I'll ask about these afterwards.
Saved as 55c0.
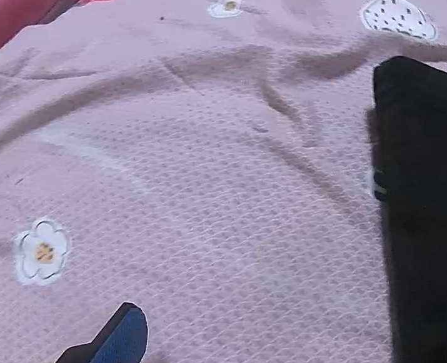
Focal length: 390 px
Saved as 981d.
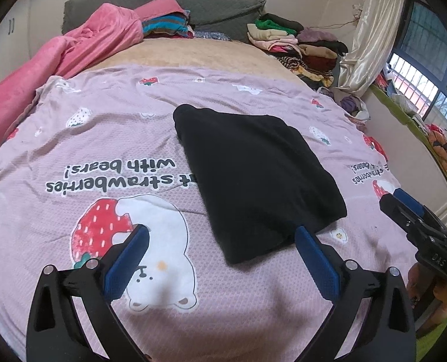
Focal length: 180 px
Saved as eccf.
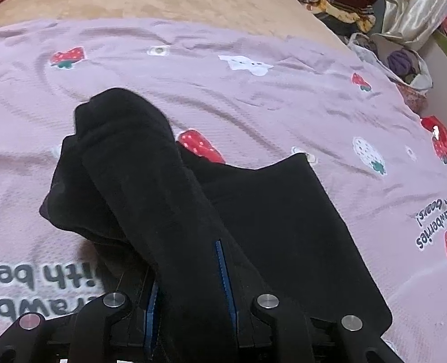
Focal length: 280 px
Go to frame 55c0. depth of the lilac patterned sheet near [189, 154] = 194 millimeters
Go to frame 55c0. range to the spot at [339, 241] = 162 millimeters
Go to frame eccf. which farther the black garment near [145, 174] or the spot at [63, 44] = The spot at [63, 44]
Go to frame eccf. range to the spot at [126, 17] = 506 millimeters
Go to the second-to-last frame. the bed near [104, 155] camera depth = 232 millimeters
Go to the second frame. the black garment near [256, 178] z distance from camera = 193 millimeters
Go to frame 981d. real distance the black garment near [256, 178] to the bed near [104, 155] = 225 millimeters
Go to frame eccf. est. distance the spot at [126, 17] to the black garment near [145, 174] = 561 millimeters
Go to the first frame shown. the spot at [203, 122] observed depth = 203 millimeters
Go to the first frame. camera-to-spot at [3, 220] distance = 186 millimeters
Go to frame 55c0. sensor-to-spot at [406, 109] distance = 164 millimeters
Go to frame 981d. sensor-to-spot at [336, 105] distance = 617 millimeters
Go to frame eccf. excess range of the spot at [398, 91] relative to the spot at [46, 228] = 370 millimeters
